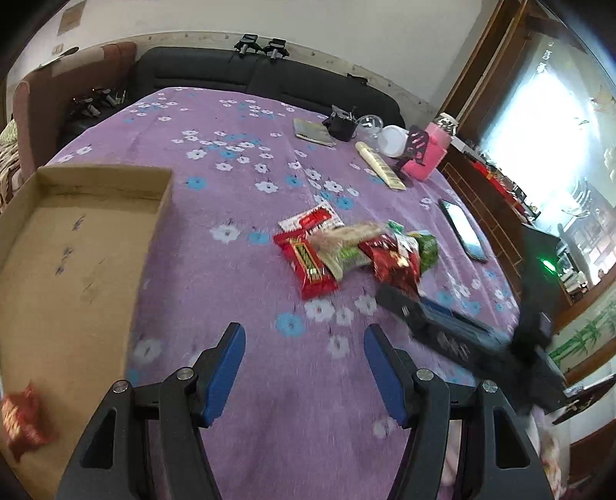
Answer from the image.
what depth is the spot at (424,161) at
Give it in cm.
approx. 44.3 cm
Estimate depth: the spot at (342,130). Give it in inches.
approx. 18.5 in
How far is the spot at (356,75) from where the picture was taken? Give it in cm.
approx. 121.6 cm
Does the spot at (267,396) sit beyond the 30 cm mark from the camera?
no
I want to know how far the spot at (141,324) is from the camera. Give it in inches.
approx. 5.3 in
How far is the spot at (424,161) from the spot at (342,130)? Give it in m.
approx. 0.199 m
